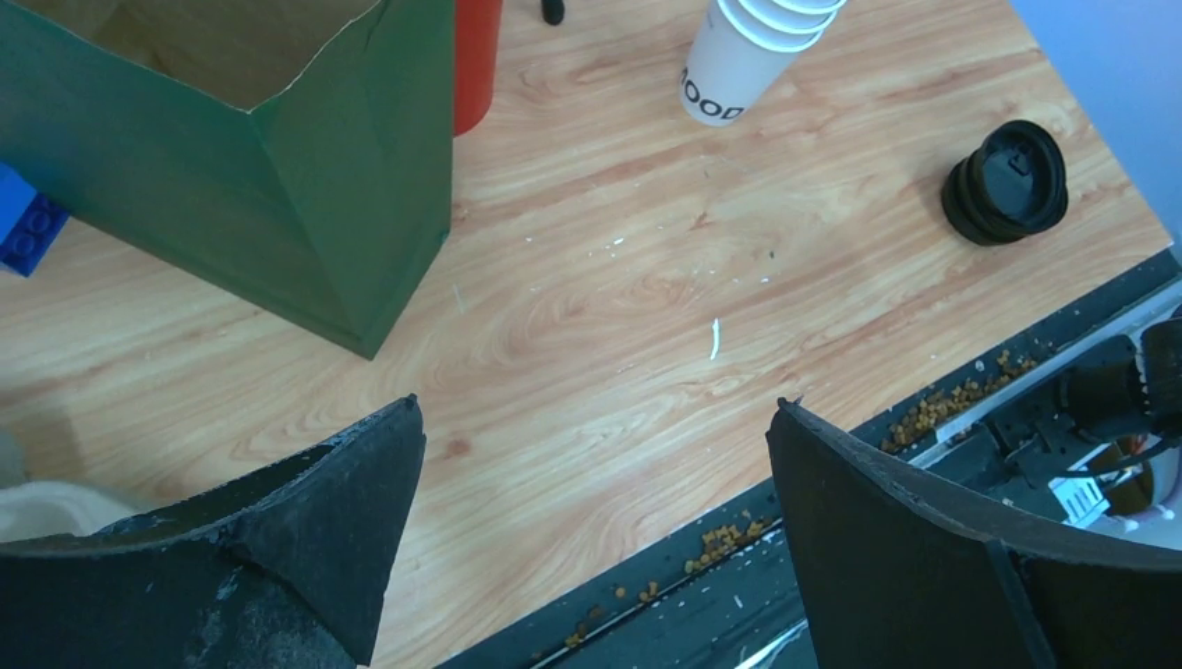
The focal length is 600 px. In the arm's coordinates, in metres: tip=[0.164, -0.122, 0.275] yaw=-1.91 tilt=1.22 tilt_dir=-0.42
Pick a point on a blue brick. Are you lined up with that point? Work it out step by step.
Blue brick: pixel (35, 216)
Where the gripper would land if lowered straight down: (506, 491)
Offset right in the picture: about -0.290 m
Offset up in the picture: about 0.150 m
Picture right, in the arm's axes = (cos(yaw), sin(yaw)) = (cos(-1.91), sin(-1.91)) = (-0.333, -0.943)
Picture up, in the arm's axes = (-sin(yaw), cos(yaw)) = (0.943, -0.333)
Move = offset right * picture right + offset up * picture up = -0.290 * (-0.333, -0.943) + 0.150 * (0.943, -0.333) = (0.238, 0.224) m
Target = tip + move = (0.164, -0.122) + (0.238, 0.224) = (0.402, 0.102) m
Length of the move = sqrt(0.238^2 + 0.224^2) = 0.327 m
Lined up (within 0.02 m)? 0.327 >= 0.02, so no
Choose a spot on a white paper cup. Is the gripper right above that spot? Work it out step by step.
White paper cup: pixel (740, 52)
Where the gripper would land if lowered straight down: (506, 491)
Offset right in the picture: about 0.145 m
Offset up in the picture: about 0.310 m
Picture right, in the arm's axes = (cos(yaw), sin(yaw)) = (cos(-1.91), sin(-1.91)) = (-0.333, -0.943)
Picture up, in the arm's axes = (-sin(yaw), cos(yaw)) = (0.943, -0.333)
Move = offset right * picture right + offset up * picture up = 0.145 * (-0.333, -0.943) + 0.310 * (0.943, -0.333) = (0.244, -0.240) m
Target = tip + move = (0.164, -0.122) + (0.244, -0.240) = (0.408, -0.362) m
Length of the move = sqrt(0.244^2 + (-0.240)^2) = 0.342 m
Lined up (within 0.02 m)? 0.342 >= 0.02, so no
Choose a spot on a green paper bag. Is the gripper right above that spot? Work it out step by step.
Green paper bag: pixel (227, 126)
Where the gripper would land if lowered straight down: (506, 491)
Offset right in the picture: about -0.100 m
Offset up in the picture: about 0.073 m
Picture right, in the arm's axes = (cos(yaw), sin(yaw)) = (cos(-1.91), sin(-1.91)) = (-0.333, -0.943)
Picture up, in the arm's axes = (-sin(yaw), cos(yaw)) = (0.943, -0.333)
Move = offset right * picture right + offset up * picture up = -0.100 * (-0.333, -0.943) + 0.073 * (0.943, -0.333) = (0.102, 0.070) m
Target = tip + move = (0.164, -0.122) + (0.102, 0.070) = (0.266, -0.052) m
Length of the move = sqrt(0.102^2 + 0.070^2) = 0.124 m
Lined up (within 0.02 m)? 0.124 >= 0.02, so no
